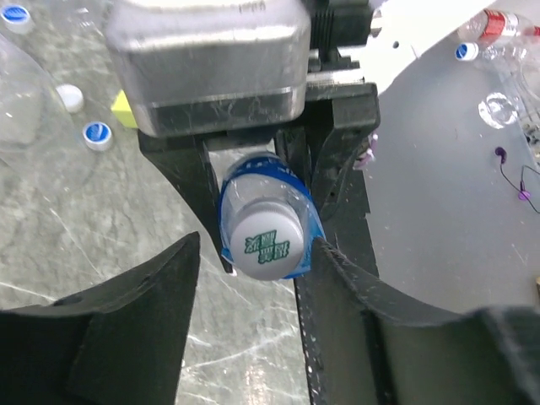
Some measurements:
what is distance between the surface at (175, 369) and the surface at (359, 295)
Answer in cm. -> Approximately 7.1 centimetres.
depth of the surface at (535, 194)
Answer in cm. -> I'd estimate 57.2 centimetres.
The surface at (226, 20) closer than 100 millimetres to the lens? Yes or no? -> yes
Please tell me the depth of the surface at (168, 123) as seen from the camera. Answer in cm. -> 7.6 centimetres.
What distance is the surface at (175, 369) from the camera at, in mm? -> The camera is 112 millimetres from the surface at (175, 369).
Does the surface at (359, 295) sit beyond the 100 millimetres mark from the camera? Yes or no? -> no
